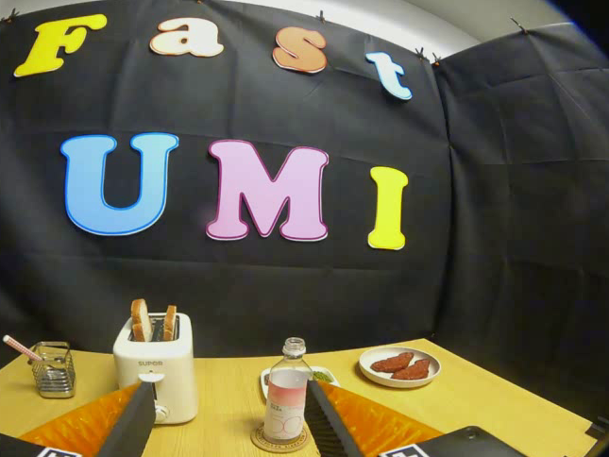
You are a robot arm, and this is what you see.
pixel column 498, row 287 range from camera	1.02 m
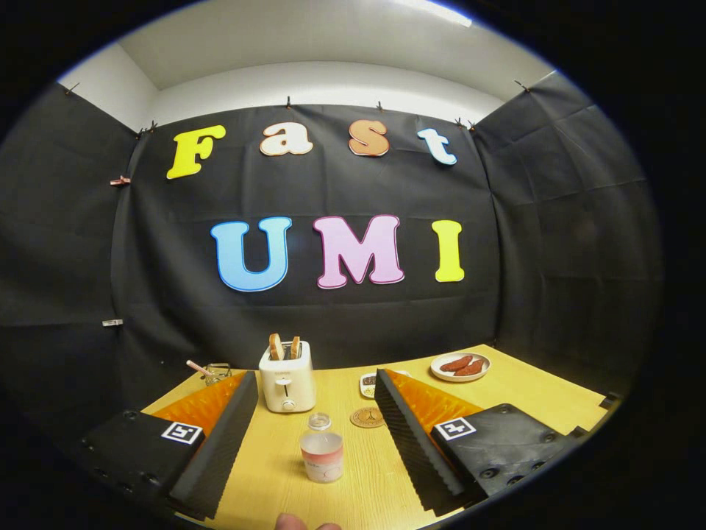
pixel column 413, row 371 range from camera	0.73 m
